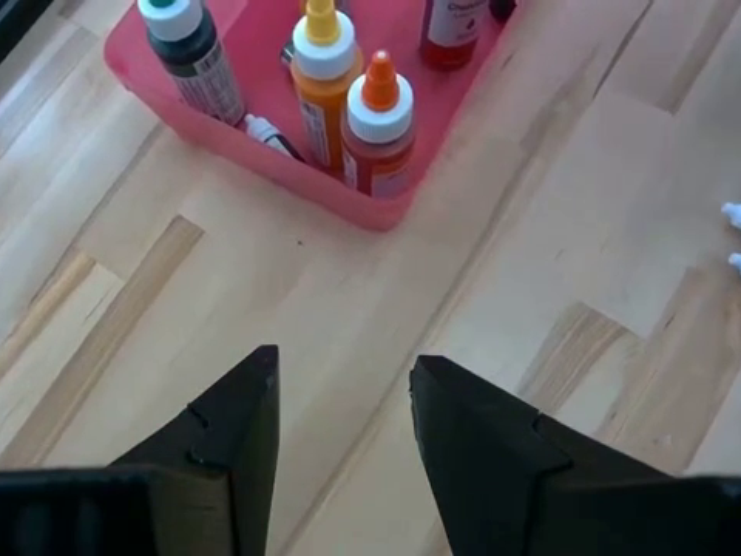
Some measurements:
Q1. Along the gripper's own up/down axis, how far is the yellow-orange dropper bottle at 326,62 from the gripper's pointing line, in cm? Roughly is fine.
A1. up: 7 cm

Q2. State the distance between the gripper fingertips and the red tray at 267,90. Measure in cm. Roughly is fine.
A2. 26 cm

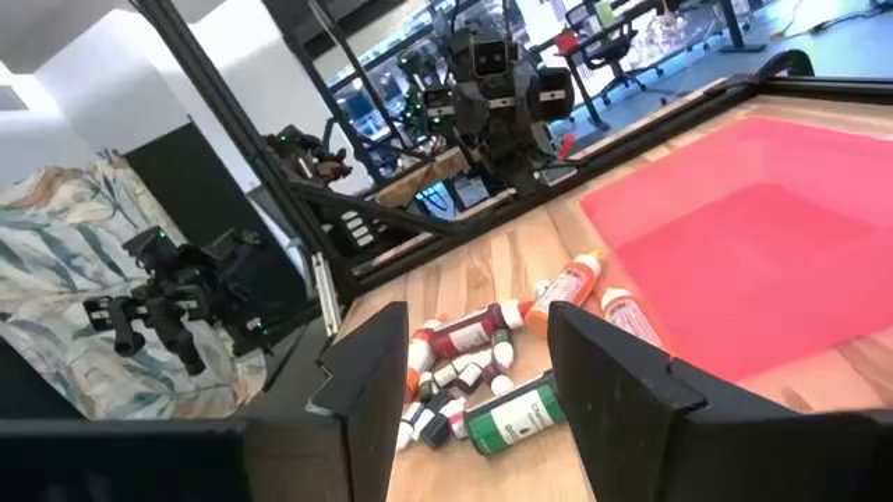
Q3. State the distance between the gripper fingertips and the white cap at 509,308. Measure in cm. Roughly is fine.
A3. 34 cm

